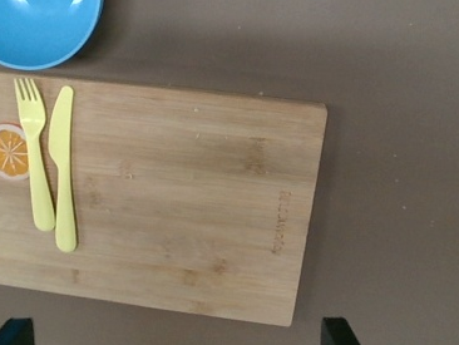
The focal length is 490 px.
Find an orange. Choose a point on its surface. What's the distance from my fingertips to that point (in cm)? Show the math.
Where the fingertips would meet: at (179, 328), depth ≈ 16.4 cm
Orange: at (3, 142), depth ≈ 46.9 cm
Ahead = object depth - fingertip depth = 46.9 - 16.4 = 30.5 cm
Right of the fingertips ≈ -19.0 cm
Down from the fingertips ≈ -6.4 cm
Total distance = √(ahead² + right² + down²) = √(30.5² + (-19.0)² + (-6.4)²) = 36.5 cm
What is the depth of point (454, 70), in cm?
41.2
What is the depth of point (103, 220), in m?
0.488
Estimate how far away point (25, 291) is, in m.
0.543
